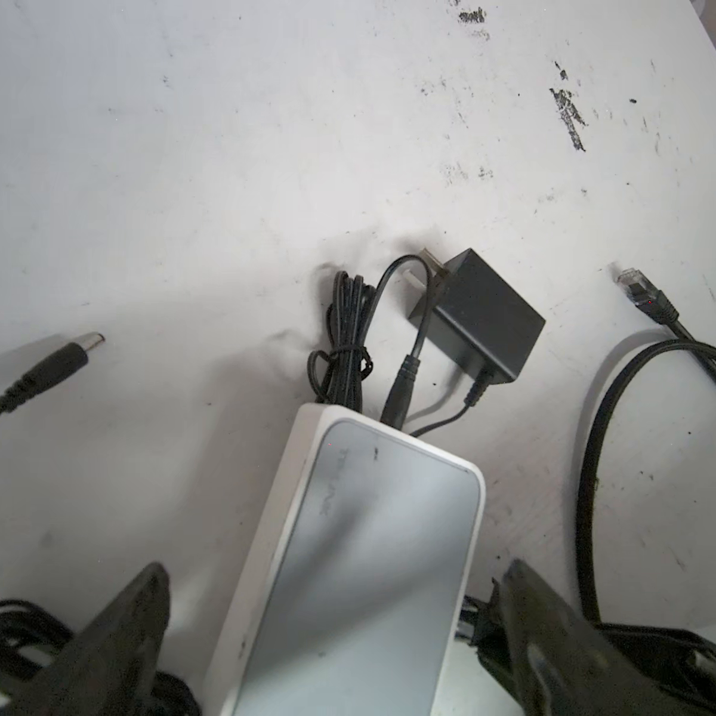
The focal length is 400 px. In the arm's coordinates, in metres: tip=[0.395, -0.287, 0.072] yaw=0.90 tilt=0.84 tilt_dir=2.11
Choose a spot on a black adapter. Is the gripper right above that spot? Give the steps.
Black adapter: at (485, 326)
Going straight down, the gripper lands at: (298, 563)
Gap right in the picture ≈ 0.084 m
Gap up in the picture ≈ 0.081 m
Picture right, in the arm's axes = (cos(yaw), sin(yaw)) = (cos(0.90), sin(0.90)) = (0.622, 0.783)
Picture up, in the arm's axes = (-sin(yaw), cos(yaw)) = (-0.783, 0.622)
Move = gap right · picture right + gap up · picture up = 0.084 · (0.622, 0.783) + 0.081 · (-0.783, 0.622) = (-0.011, 0.116) m
Goal = tip + move = (0.395, -0.287) + (-0.011, 0.116) = (0.384, -0.171) m
Distance to move = √((-0.011)² + 0.116²) = 0.117 m
Lined up (within 0.02 m)? 0.117 ≥ 0.02, so no
